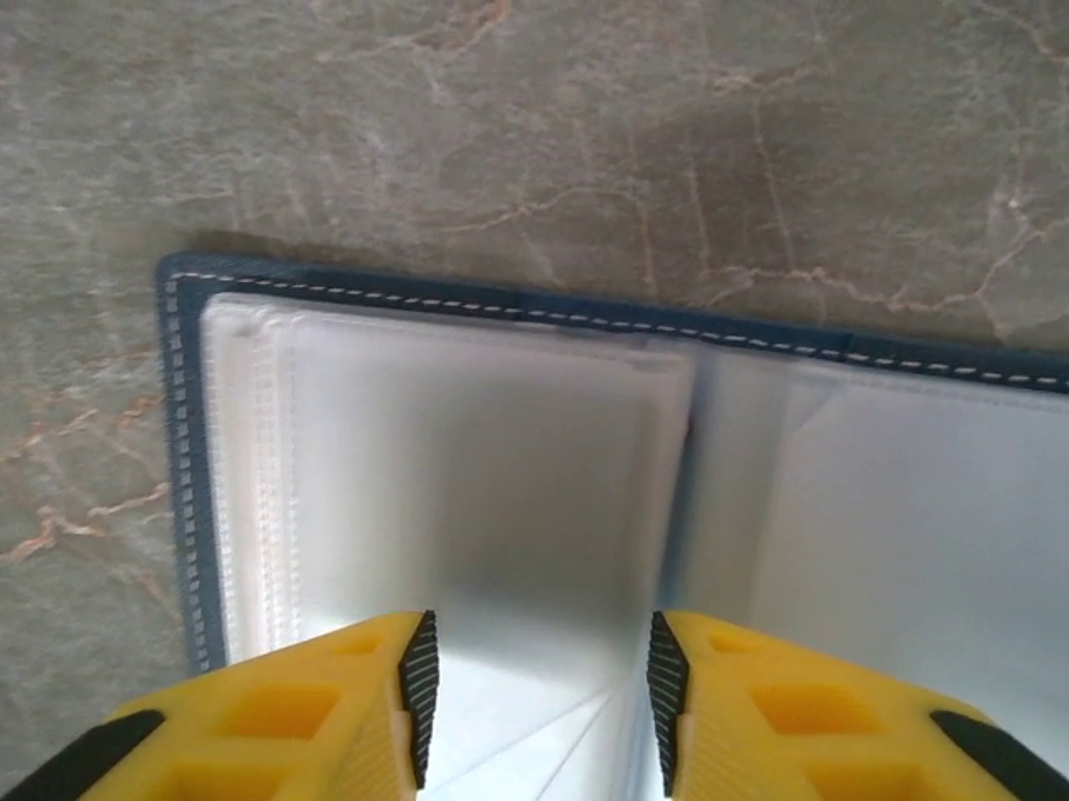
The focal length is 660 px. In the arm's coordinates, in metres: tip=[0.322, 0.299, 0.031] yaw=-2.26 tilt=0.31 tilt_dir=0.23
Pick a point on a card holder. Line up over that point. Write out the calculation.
Card holder: at (177, 468)
Spot straight below the gripper: (559, 602)
Offset right in the picture ≈ -0.071 m
Offset up in the picture ≈ 0.015 m
Picture right, in the arm's axes = (cos(yaw), sin(yaw)) = (cos(-2.26), sin(-2.26)) = (-0.636, -0.772)
Picture up, in the arm's axes = (-sin(yaw), cos(yaw)) = (0.772, -0.636)
Move = offset right × picture right + offset up × picture up = -0.071 × (-0.636, -0.772) + 0.015 × (0.772, -0.636) = (0.057, 0.045) m
New position = tip + move = (0.322, 0.299) + (0.057, 0.045) = (0.379, 0.344) m
Length of the move = √(0.057² + 0.045²) = 0.073 m
Lined up before the move (within 0.02 m)? 0.073 ≥ 0.02, so no
